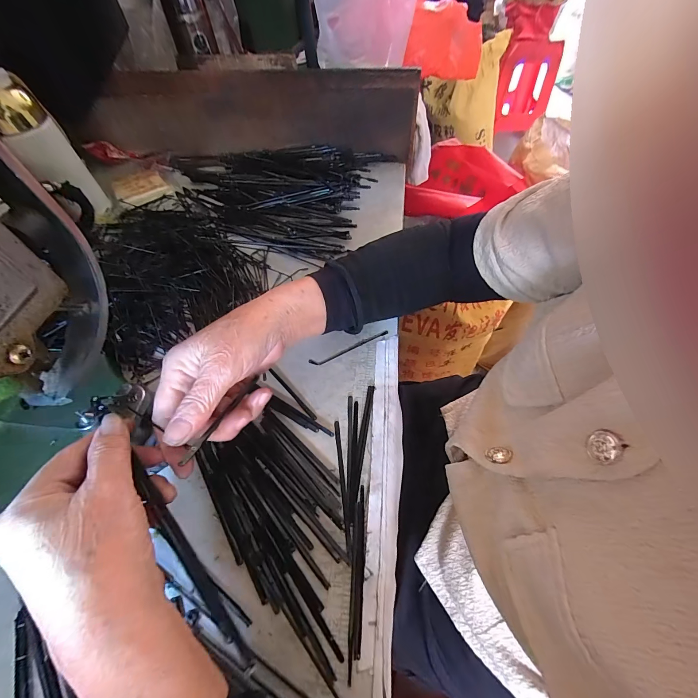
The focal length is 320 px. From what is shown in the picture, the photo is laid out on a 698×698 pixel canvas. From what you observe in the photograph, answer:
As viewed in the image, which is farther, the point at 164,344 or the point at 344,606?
the point at 164,344

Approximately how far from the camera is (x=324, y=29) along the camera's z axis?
0.438 meters

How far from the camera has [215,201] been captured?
468 mm

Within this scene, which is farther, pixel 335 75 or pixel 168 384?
pixel 335 75

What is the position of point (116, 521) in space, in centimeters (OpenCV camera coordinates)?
(-11.4, 8.4, 15.7)

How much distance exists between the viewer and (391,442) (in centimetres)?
27.2

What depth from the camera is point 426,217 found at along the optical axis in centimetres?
75.9

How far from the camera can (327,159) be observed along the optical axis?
1.630ft

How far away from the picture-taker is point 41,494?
0.537ft

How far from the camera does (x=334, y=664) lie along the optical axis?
197 millimetres

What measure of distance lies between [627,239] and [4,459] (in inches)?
18.09

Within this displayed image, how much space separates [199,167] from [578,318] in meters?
0.589

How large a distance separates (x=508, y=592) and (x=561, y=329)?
171 mm

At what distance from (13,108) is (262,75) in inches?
11.82

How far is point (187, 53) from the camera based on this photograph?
1.679ft

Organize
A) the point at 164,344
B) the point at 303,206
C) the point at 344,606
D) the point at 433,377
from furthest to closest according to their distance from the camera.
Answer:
the point at 433,377
the point at 303,206
the point at 164,344
the point at 344,606

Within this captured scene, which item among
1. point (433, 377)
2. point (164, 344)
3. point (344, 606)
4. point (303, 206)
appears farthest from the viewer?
point (433, 377)

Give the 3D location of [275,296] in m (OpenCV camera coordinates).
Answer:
(-0.058, -0.041, 0.253)

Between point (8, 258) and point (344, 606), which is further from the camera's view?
point (344, 606)

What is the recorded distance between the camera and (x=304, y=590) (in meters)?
0.216

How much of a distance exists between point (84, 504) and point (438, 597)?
31.3 centimetres

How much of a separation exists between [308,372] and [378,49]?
520mm

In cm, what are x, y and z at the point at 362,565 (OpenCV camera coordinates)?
(0.9, 15.1, 22.2)
